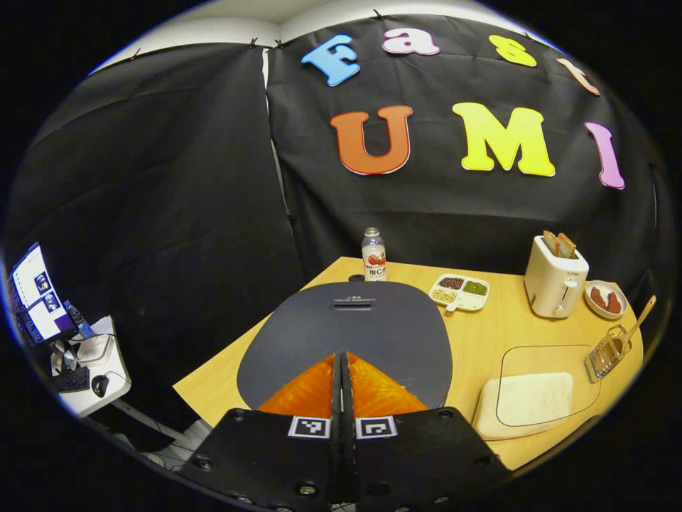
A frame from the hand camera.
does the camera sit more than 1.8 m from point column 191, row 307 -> no
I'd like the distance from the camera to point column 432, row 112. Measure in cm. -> Roughly 55.7 cm from the viewpoint.
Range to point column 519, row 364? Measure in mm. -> It's 254 mm away.
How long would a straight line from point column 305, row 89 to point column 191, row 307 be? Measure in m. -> That's roughly 1.112 m.
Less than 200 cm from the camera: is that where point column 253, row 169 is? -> yes
